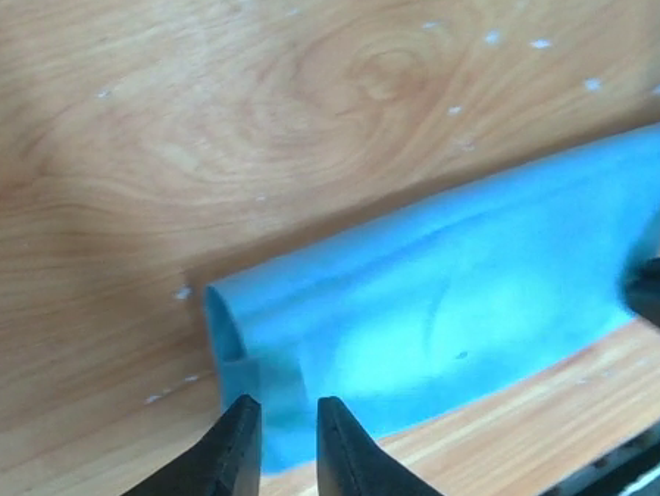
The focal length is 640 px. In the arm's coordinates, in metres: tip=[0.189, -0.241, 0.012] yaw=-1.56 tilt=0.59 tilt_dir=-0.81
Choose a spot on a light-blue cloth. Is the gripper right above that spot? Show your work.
Light-blue cloth: pixel (402, 318)
Where the gripper would land: (285, 401)
Offset right in the picture ≈ 0.031 m
Offset up in the picture ≈ 0.016 m
Picture right, in the arm's axes = (cos(yaw), sin(yaw)) = (cos(-1.56), sin(-1.56)) = (0.011, -1.000)
Picture up, in the arm's axes = (-sin(yaw), cos(yaw)) = (1.000, 0.011)
Move = offset right × picture right + offset up × picture up = 0.031 × (0.011, -1.000) + 0.016 × (1.000, 0.011) = (0.016, -0.031) m
Target = tip + move = (0.189, -0.241) + (0.016, -0.031) = (0.205, -0.272) m
Distance to move = √(0.016² + (-0.031)²) = 0.035 m
Lined up (within 0.02 m)? 0.035 ≥ 0.02, so no
